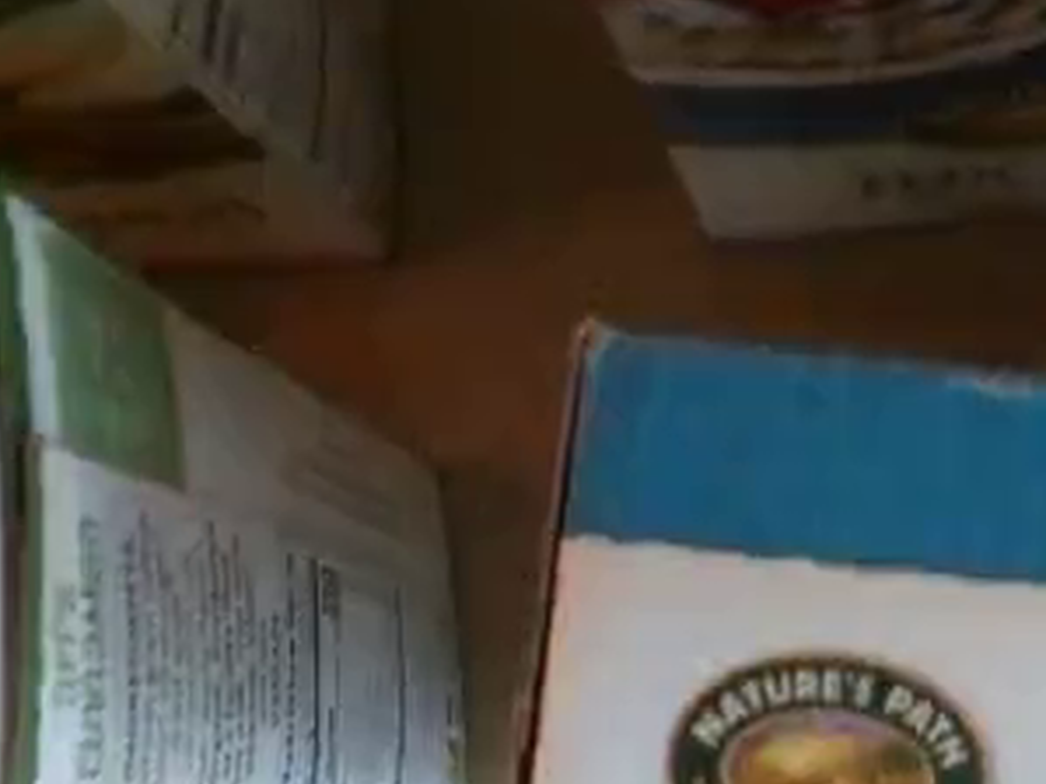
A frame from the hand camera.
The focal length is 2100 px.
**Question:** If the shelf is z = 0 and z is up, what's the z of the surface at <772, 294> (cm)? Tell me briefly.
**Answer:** It's 0.0 cm up.

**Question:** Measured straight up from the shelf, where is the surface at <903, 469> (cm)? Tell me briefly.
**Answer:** Its height is 19.8 cm.

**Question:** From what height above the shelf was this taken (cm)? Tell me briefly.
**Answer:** The camera is at 39.0 cm.

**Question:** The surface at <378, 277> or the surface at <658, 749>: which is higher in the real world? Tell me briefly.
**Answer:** The surface at <658, 749> is higher.

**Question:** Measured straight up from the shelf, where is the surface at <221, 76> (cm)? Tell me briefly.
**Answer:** Its height is 10.1 cm.

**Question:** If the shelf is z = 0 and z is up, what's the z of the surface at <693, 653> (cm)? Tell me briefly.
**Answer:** It's 19.8 cm up.

